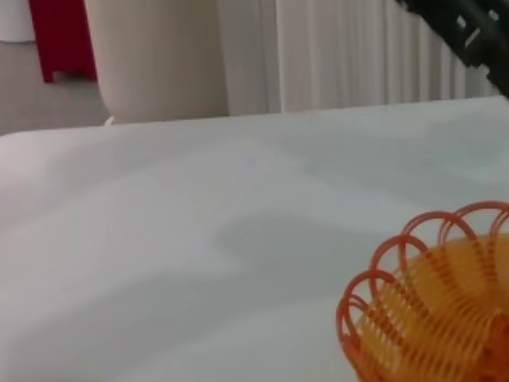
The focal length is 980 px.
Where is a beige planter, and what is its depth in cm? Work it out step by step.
Location: (157, 25)
Edges: (93, 44), (218, 32)
Apparent size = sqrt((218 - 93)^2 + (44 - 32)^2) = 126 px
Real size: about 28.0 cm
Depth = focal length * real size / apparent size = 980 * 28.0 / 126 = 217.8 cm
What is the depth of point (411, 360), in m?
0.42
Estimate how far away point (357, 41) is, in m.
1.77
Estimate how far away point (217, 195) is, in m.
0.61
